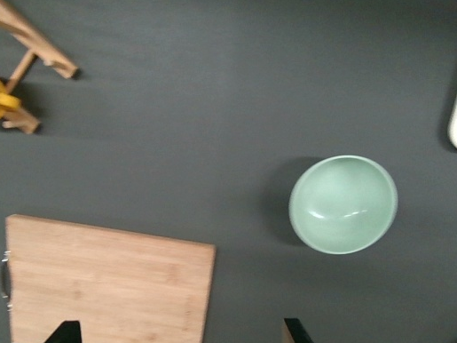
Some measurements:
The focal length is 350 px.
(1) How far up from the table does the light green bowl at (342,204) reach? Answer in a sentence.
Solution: In this pose, the height of the light green bowl at (342,204) is 5.1 cm.
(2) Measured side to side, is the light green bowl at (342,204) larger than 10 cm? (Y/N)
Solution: Y
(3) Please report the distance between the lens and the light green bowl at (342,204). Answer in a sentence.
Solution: Looking through the camera, the light green bowl at (342,204) is about 49.0 cm away.
